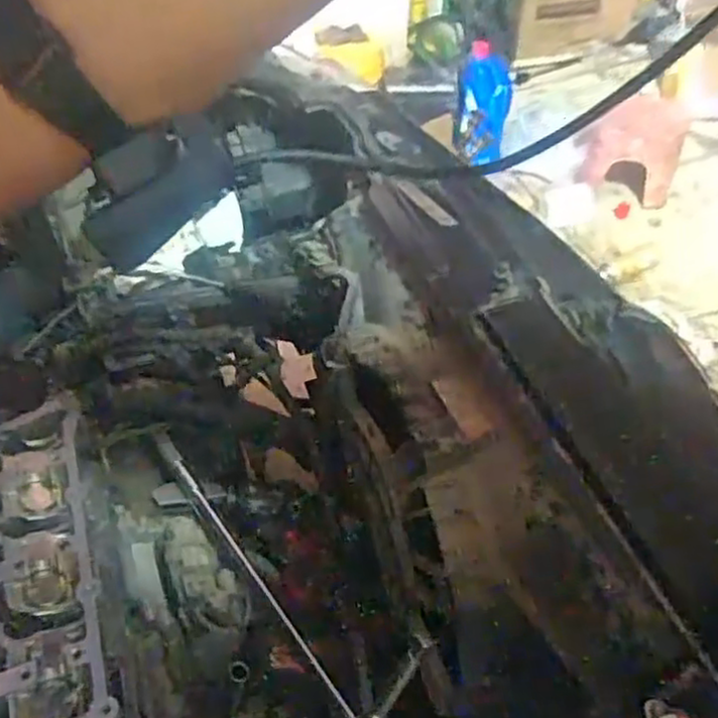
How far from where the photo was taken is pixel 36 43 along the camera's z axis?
0.881 feet

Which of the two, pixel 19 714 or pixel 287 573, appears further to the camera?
pixel 287 573

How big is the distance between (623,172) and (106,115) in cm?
206.5

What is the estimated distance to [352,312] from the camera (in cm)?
81.8

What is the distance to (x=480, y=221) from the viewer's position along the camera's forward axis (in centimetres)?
78.5

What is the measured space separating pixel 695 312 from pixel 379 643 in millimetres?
1516

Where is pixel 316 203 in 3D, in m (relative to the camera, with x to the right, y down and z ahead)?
(-0.070, -0.220, 1.087)

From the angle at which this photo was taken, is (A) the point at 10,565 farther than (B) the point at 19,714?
Yes

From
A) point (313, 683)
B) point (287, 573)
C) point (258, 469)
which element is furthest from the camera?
point (258, 469)

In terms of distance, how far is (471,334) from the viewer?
69.2 cm

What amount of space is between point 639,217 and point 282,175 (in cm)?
142.7

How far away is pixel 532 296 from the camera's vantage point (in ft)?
2.301

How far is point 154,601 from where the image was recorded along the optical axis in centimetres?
73.0

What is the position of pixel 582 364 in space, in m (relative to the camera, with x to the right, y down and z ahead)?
(0.200, 0.011, 0.676)

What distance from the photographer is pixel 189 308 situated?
0.888 meters

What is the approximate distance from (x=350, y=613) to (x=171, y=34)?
1.955 feet

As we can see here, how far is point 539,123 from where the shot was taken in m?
2.347

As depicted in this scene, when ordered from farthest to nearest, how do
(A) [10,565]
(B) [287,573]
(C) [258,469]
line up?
1. (C) [258,469]
2. (B) [287,573]
3. (A) [10,565]

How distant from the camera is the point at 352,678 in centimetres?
64.8

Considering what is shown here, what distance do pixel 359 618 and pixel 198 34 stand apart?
595 mm

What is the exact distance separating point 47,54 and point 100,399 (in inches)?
23.35

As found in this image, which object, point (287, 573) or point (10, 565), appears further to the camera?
point (287, 573)

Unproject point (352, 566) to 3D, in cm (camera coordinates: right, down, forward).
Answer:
(-0.8, 23.9, 77.7)
